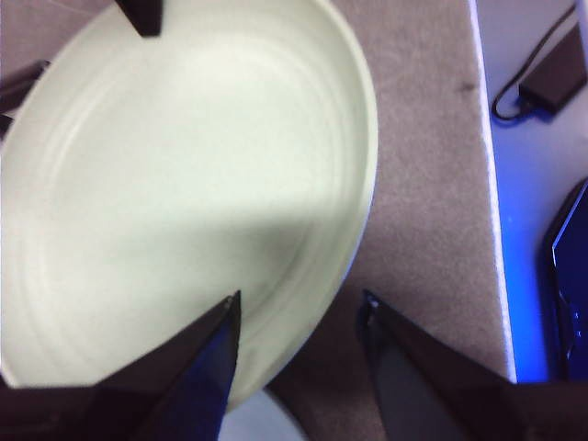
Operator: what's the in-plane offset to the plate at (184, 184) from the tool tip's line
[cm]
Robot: Left 5.9 cm; up 1.5 cm.
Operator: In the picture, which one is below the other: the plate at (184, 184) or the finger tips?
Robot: The finger tips.
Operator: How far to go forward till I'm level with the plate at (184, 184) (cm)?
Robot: 9.1 cm.
